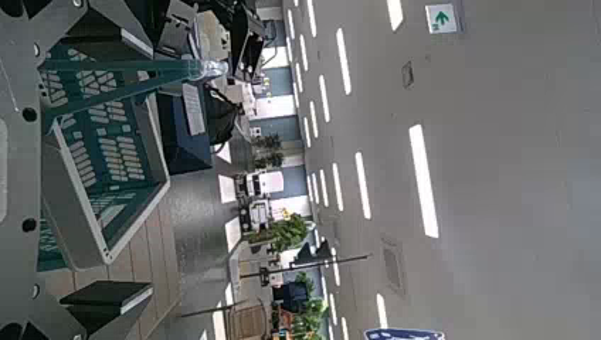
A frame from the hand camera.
Is the spot at pixel (128, 184) or the spot at pixel (57, 231) the nearer one?

the spot at pixel (57, 231)

I'm wondering how far the spot at pixel (48, 199) is from the spot at pixel (57, 231). In centimetres, please.

2.7 cm

Please report how much more distance separates the camera from the spot at pixel (141, 139) than from the spot at pixel (48, 199). In centimetres, please.

17.8 cm

